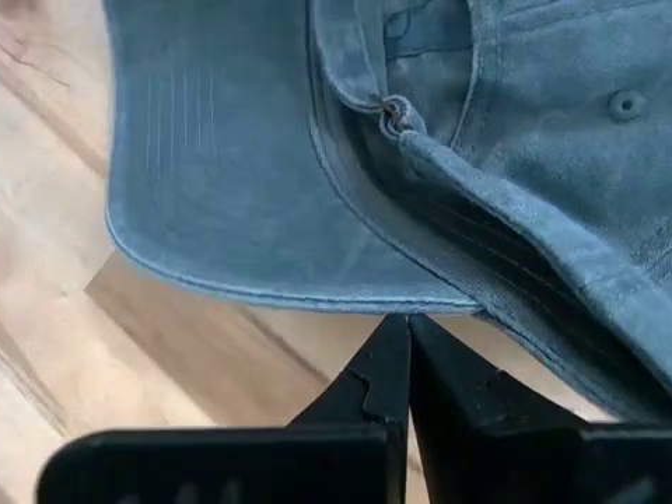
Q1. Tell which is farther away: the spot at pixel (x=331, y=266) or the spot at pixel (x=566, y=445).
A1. the spot at pixel (x=331, y=266)

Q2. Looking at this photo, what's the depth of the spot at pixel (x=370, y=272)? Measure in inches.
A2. about 5.4 inches

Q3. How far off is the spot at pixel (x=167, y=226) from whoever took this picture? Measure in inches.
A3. about 6.3 inches

